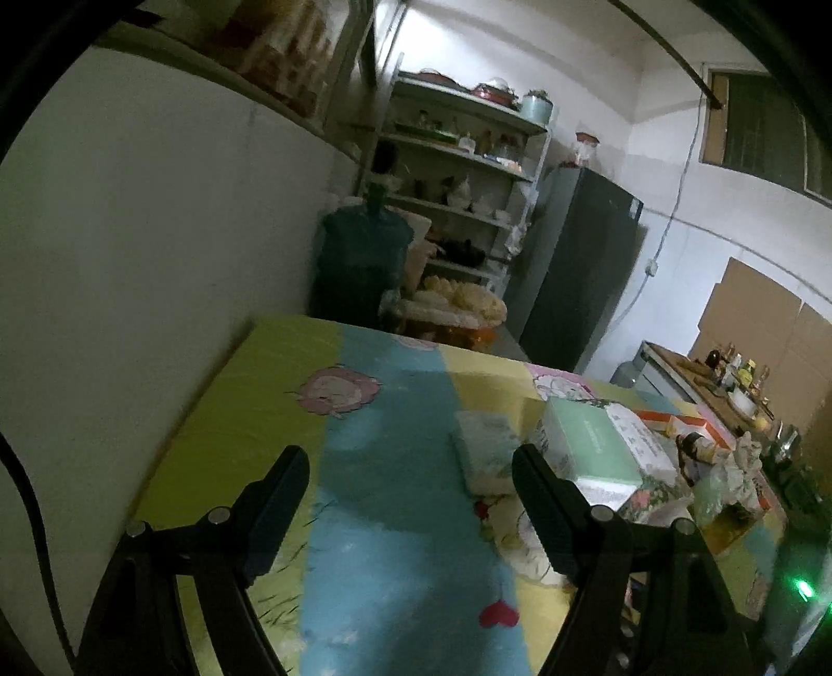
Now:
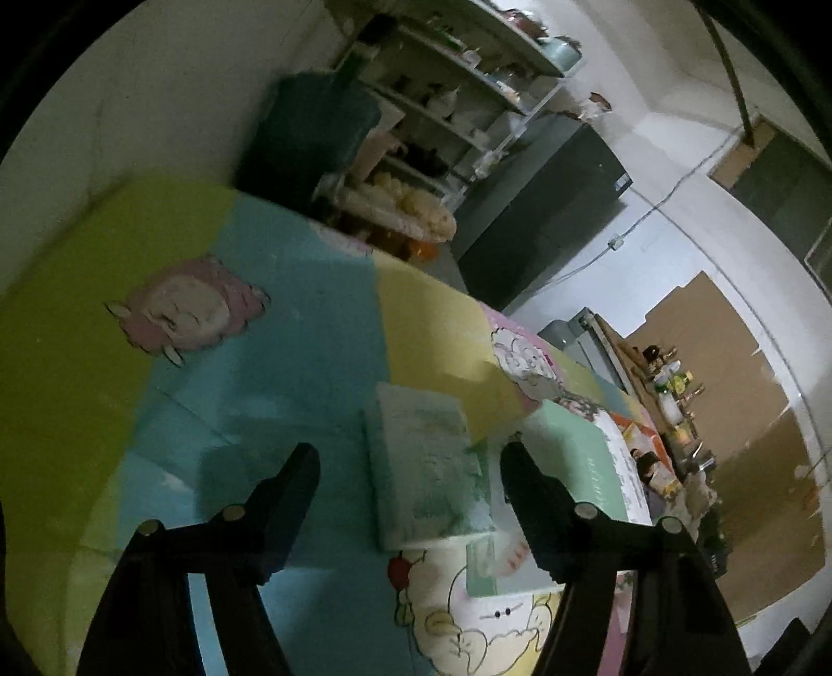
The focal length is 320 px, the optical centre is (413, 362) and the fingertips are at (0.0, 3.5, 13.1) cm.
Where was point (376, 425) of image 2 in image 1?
[457, 432]
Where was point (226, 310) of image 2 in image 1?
[360, 391]
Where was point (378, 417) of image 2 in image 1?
[458, 428]
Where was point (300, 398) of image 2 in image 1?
[413, 427]
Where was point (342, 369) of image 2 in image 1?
[434, 411]
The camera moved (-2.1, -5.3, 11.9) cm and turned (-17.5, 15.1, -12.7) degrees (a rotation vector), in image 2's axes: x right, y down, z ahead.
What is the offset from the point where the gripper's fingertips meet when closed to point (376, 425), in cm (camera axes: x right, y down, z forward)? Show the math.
Same point in image 1: (457, 432)
Lens distortion: small
With the camera's turn undone = (457, 432) rotated by (17.5, -15.1, 12.7) degrees = (367, 332)
Disparity in y = 332 - 425 = -93 px
Pixels from centre = 332 - 362 = -30 px
Depth = (focal length * move down - pixels from centre * move ahead) / disparity = (320 * (-5.3) - (-30) * 11.9) / (-93) = (-1696 - (-357)) / (-93) = -1339 / (-93) = 14.4 cm
Right of the camera = (x - centre x) * depth / focal length = (376 - 413) * 14.4 / 320 = -1.7 cm
Down from the camera = (y - centre y) * depth / focal length = (425 - 362) * 14.4 / 320 = 2.8 cm
Offset = (right, down, depth) - fingertips = (-1.7, 2.8, 14.4) - (0.0, 3.5, 13.1) = (-1.7, -0.7, 1.3) cm
Between the fingers? maybe
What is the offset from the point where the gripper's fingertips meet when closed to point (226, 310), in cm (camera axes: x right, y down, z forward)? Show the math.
Same point in image 1: (360, 391)
Lens distortion: too large to triangulate
Depth by eye: about 14.7 cm
Right of the camera: about -9.8 cm
Down from the camera: about -2.8 cm
Offset = (right, down, depth) - fingertips = (-9.8, -2.8, 14.7) - (0.0, 3.5, 13.1) = (-9.8, -6.3, 1.6) cm
Between the fingers? no
